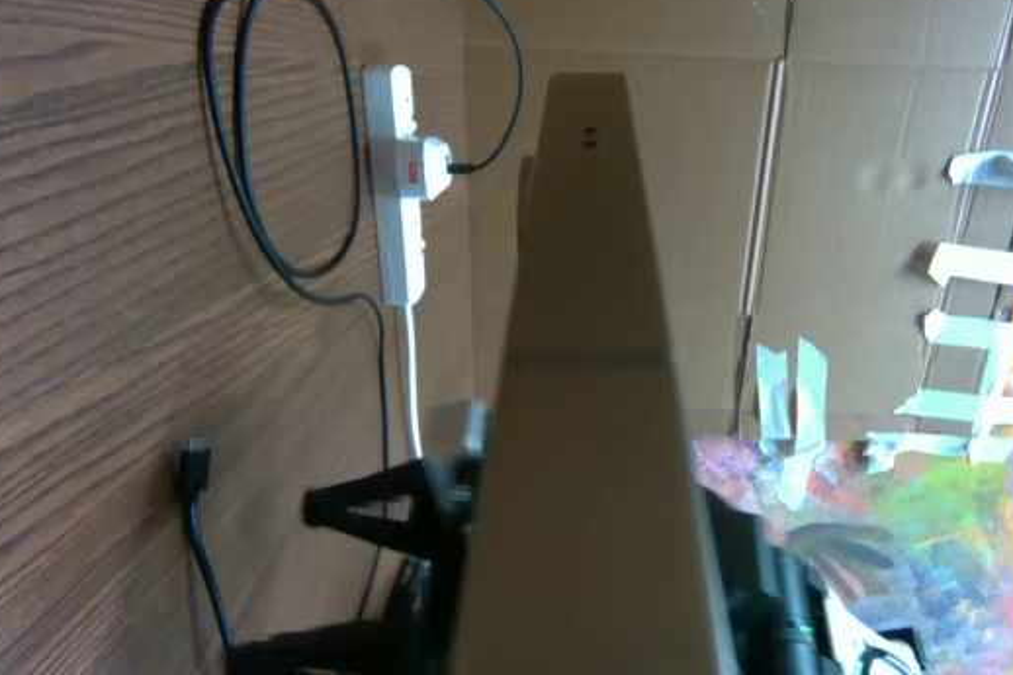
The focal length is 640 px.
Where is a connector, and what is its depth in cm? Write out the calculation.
Location: (194, 456)
Opposite edges: (193, 437), (193, 501)
Size in the image = 501 - 437 = 64 px
Real size ~ 3.1 cm
Depth = focal length * real size / size in the image = 640 * 3.1 / 64 = 31.0 cm
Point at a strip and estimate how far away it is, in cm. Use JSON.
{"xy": [959, 263], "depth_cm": 100.0}
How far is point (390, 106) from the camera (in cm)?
51.4
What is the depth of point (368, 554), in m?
0.565
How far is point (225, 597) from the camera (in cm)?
34.1
